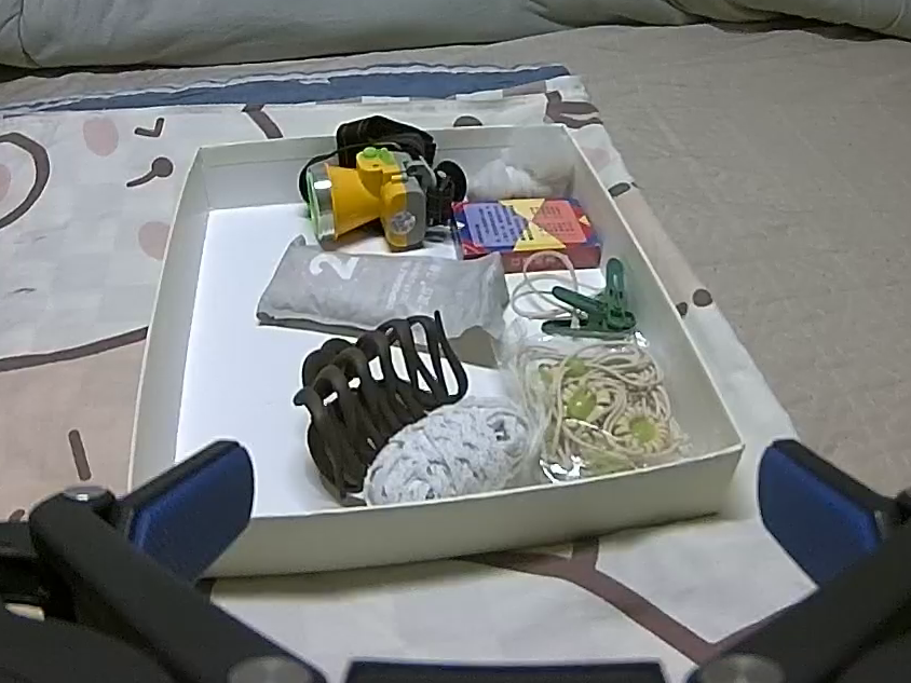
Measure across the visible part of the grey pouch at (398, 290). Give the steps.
Physical span ≈ 14.4 cm
Opposite edges: (271, 279), (507, 300)
Span in the image = √((507 − 271)² + (300 − 279)²) = 237 px
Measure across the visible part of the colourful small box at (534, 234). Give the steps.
Physical span ≈ 9.2 cm
Opposite edges: (456, 239), (595, 231)
Span in the image = √((595 − 456)² + (239 − 231)²) = 139 px
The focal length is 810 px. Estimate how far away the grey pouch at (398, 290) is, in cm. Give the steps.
Distance from the camera = focal length × physical span ÷ span in the image = 810 × 14.4 ÷ 237 = 49.2 cm
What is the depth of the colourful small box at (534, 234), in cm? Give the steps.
Distance from the camera = focal length × physical span ÷ span in the image = 810 × 9.2 ÷ 139 = 53.6 cm
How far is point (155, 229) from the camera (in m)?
0.532
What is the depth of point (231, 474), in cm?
11.3
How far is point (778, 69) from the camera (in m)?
0.833
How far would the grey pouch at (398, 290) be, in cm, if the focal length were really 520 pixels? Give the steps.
Distance from the camera = focal length × physical span ÷ span in the image = 520 × 14.4 ÷ 237 = 31.6 cm
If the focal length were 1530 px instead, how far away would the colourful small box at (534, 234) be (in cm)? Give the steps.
Distance from the camera = focal length × physical span ÷ span in the image = 1530 × 9.2 ÷ 139 = 101.3 cm
